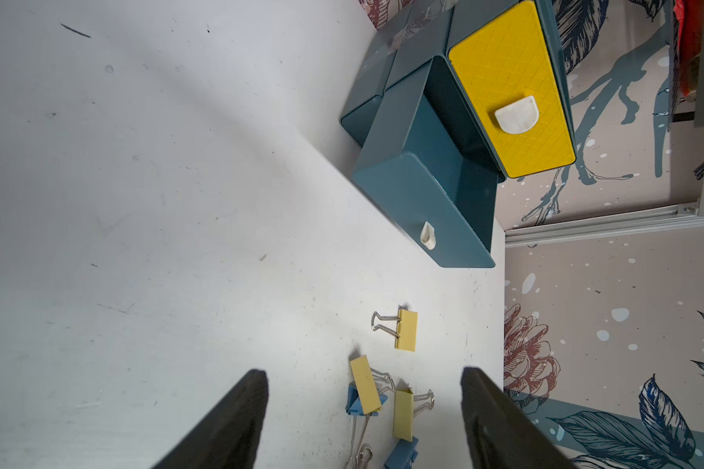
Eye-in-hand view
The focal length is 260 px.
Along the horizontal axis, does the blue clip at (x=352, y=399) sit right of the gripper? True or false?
False
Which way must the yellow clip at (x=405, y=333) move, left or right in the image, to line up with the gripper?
Left
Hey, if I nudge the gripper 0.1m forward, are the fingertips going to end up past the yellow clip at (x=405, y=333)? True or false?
False
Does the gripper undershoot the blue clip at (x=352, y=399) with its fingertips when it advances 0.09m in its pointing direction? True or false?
True
